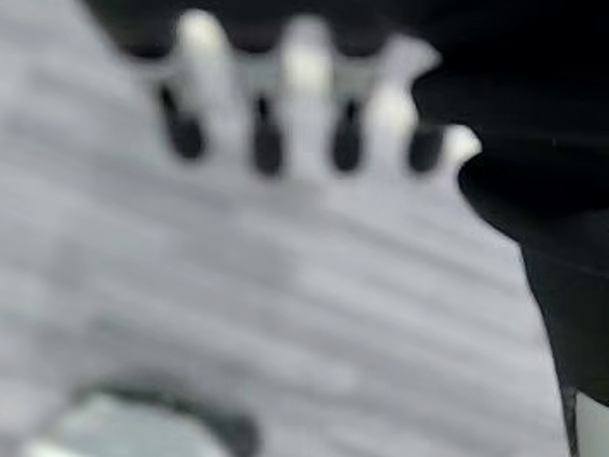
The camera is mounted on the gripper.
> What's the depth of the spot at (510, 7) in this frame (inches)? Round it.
3 in
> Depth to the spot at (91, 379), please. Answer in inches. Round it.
21 in
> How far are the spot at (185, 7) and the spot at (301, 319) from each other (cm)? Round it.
48 cm
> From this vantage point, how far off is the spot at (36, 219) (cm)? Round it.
57 cm
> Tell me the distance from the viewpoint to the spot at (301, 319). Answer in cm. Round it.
59 cm
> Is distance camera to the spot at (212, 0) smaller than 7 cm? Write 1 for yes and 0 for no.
0
